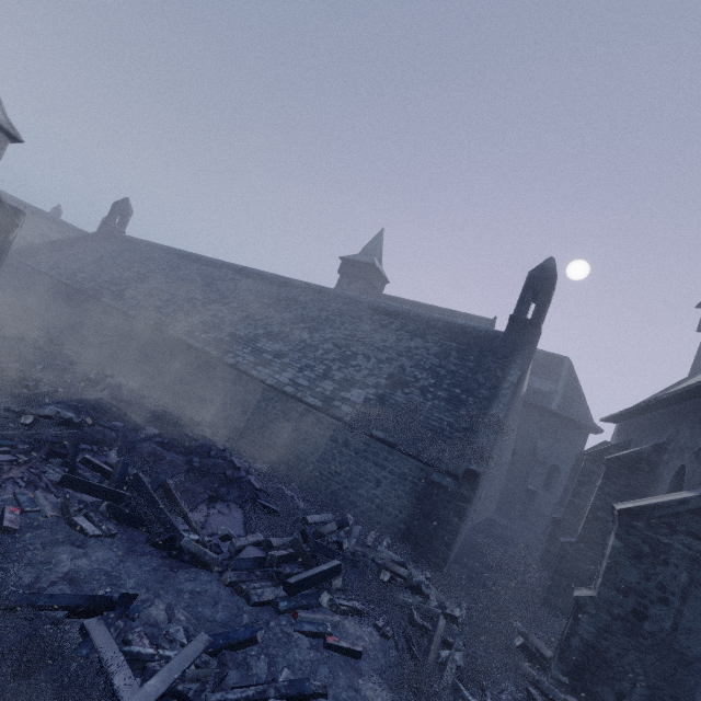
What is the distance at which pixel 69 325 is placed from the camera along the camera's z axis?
23594 millimetres

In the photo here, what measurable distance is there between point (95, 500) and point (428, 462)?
8.38 m

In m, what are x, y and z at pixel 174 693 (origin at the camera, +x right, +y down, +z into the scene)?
(-2.05, 4.00, 4.08)

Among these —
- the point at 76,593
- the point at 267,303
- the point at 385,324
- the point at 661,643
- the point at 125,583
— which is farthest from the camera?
the point at 267,303

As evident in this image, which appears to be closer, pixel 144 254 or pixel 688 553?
pixel 688 553

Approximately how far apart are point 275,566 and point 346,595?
161 cm

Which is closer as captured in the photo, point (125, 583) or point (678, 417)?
point (125, 583)

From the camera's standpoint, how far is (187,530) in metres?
7.19

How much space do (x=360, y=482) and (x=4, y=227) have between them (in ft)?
50.6

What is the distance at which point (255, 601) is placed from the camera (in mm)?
6098

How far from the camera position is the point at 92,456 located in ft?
26.2

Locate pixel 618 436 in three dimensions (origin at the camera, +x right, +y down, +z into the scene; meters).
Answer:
(12.39, 3.98, 16.22)

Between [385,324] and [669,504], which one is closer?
[669,504]

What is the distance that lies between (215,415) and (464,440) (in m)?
10.5

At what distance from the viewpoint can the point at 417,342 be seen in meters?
16.5

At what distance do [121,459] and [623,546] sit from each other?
10.3m

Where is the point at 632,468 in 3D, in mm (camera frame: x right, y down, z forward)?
(8122, 3391, 10094)

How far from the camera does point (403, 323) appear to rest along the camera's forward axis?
59.6 ft

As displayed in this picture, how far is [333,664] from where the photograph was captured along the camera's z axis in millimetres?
5555

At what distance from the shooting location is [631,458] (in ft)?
33.3

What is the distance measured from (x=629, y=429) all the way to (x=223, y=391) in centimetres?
1735

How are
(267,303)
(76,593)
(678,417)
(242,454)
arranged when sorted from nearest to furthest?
(76,593), (678,417), (242,454), (267,303)

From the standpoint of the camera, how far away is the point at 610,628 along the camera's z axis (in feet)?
21.0
